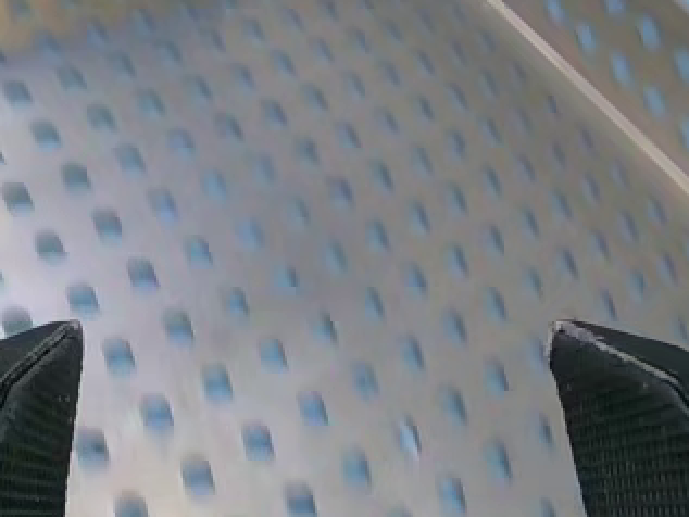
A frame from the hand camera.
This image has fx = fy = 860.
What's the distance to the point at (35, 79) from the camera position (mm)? 210mm
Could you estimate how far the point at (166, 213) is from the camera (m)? 0.201m
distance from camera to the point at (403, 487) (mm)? 183mm
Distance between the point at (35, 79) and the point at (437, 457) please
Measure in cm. 13.5cm
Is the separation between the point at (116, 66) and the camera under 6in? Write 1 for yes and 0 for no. 0
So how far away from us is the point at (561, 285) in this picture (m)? 0.237m
